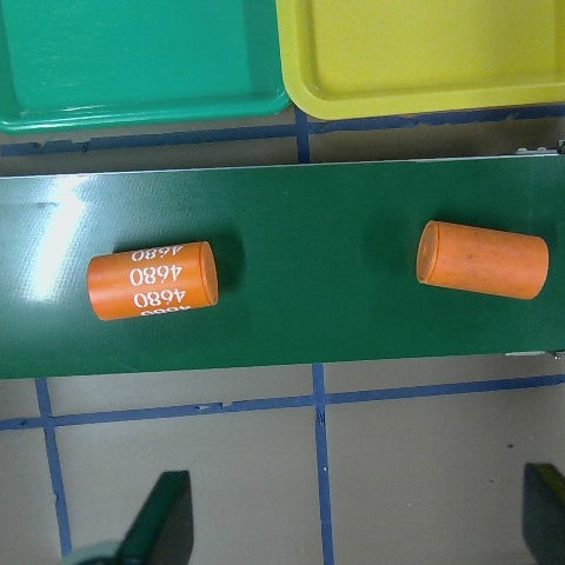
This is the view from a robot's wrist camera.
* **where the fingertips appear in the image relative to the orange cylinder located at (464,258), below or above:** Below.
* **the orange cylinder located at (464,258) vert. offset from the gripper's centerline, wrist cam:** 5 centimeters up.
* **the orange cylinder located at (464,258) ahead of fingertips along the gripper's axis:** 23 centimeters.
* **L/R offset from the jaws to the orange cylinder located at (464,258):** 9 centimeters to the right.
